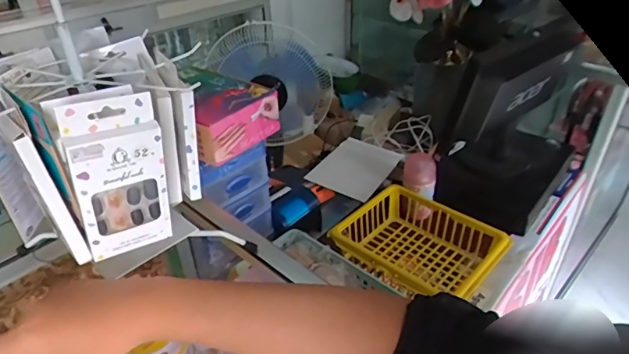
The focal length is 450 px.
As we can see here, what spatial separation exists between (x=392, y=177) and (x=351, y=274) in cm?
36.4

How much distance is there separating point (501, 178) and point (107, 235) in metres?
0.786

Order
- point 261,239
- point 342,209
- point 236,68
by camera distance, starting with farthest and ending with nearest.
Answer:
point 236,68
point 342,209
point 261,239

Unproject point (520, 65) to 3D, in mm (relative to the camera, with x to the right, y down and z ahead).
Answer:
(351, -190, 766)

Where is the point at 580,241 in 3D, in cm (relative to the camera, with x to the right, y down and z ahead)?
(93.2, 22.6, 157.5)

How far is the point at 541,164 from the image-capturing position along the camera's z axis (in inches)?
37.31

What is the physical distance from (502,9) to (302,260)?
64.6 centimetres

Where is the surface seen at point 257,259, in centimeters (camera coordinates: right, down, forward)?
(-6.6, 9.5, 51.7)

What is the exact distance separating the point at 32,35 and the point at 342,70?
1680 mm

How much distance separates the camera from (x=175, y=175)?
457 millimetres

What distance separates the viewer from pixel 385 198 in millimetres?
881

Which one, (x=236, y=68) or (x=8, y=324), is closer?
(x=236, y=68)

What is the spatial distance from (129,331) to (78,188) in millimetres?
118

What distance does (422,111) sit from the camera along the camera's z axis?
1239 millimetres

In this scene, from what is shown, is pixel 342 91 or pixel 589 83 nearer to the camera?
pixel 589 83

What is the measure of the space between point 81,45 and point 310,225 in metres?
0.538

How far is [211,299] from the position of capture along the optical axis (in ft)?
1.222

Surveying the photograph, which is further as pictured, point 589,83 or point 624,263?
point 624,263

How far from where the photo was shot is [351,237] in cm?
84.2

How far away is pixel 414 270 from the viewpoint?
803 mm

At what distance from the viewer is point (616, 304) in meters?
1.604

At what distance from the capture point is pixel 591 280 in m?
1.628

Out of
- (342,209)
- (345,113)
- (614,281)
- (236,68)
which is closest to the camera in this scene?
(342,209)
